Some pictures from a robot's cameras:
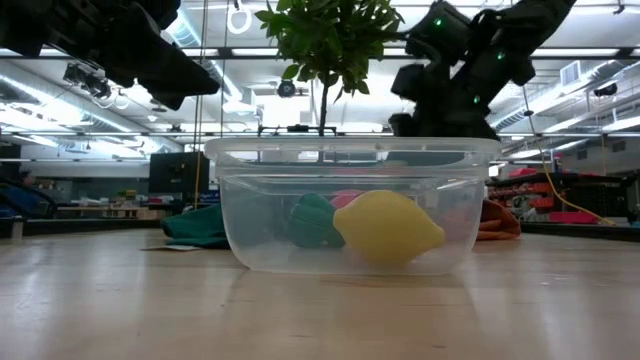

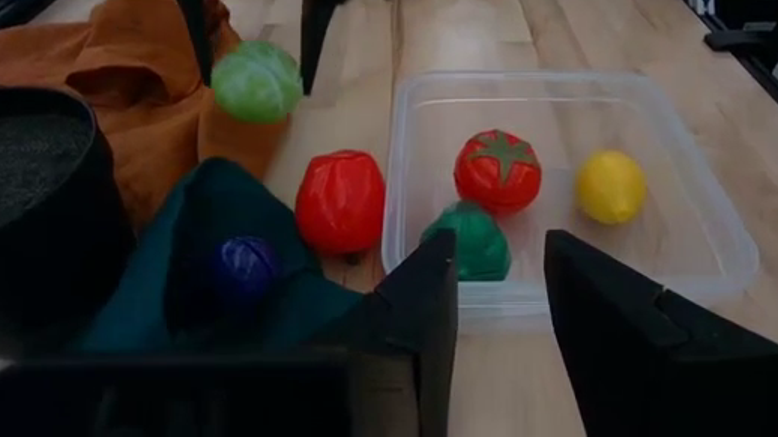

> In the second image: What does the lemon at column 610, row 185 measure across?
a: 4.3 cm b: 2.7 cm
a: 4.3 cm
